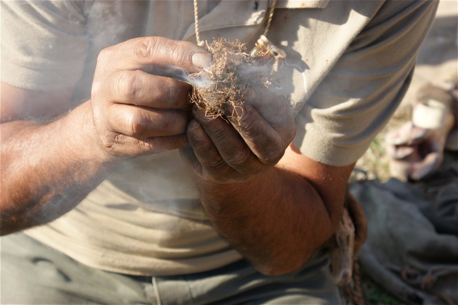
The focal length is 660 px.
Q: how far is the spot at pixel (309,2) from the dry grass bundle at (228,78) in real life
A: 19.2 cm
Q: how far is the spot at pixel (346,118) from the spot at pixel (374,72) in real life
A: 5.5 cm
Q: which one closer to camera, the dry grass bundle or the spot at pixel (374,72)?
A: the dry grass bundle
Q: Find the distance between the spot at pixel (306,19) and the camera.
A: 64.8 cm
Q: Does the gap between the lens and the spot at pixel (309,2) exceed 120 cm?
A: no
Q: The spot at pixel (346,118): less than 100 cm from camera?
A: yes
